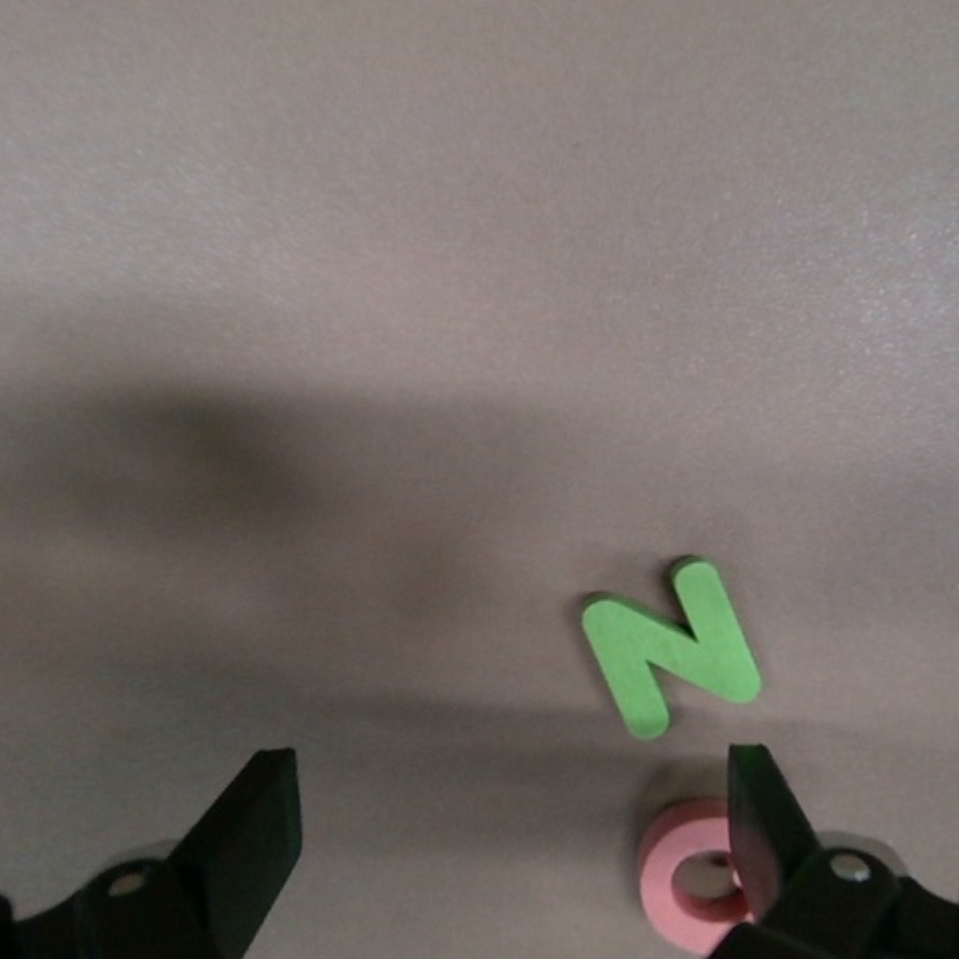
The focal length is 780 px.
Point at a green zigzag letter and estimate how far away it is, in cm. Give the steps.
Location: (632, 640)
Endpoints: (603, 677), (738, 621)
Size in pixels = sqrt((738 - 603)**2 + (677 - 621)**2) = 146 px
Actual size ~ 3.1 cm
Depth = focal length * actual size / size in pixels = 780 * 3.1 / 146 = 16.6 cm
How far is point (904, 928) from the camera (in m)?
0.10
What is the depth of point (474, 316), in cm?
16.0
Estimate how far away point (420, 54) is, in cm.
15.4
